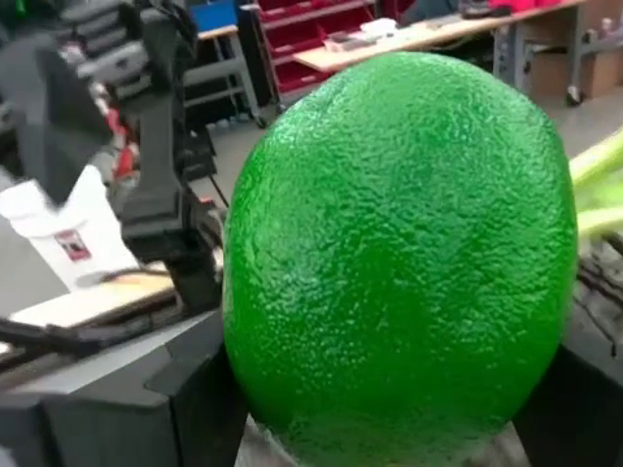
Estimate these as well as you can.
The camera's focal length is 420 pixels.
Compute the depth of the spot at pixel x=426, y=23 in camera coordinates.

257.5 cm

The spot at pixel x=439, y=143 — depth?

6.4 cm

camera to the lime at x=403, y=253 longer than camera to the spot at pixel x=13, y=94? True or false?

false

